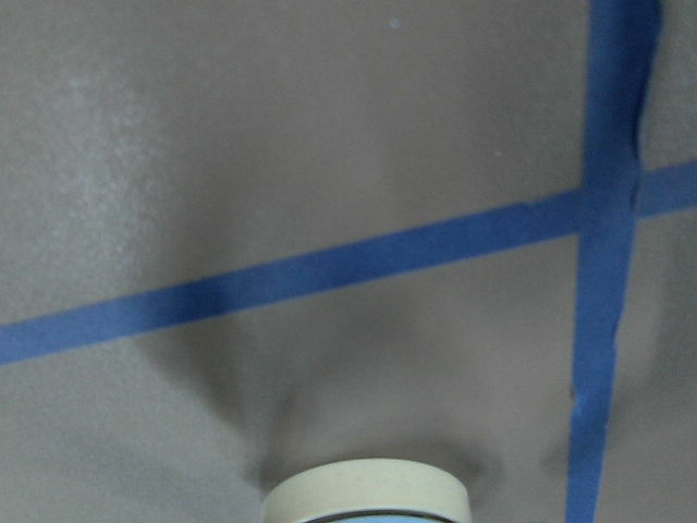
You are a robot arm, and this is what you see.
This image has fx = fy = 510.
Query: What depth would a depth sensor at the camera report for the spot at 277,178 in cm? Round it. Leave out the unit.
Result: 9
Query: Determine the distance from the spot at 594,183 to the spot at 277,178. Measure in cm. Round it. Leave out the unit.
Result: 6
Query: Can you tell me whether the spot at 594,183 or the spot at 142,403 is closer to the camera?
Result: spot at 594,183
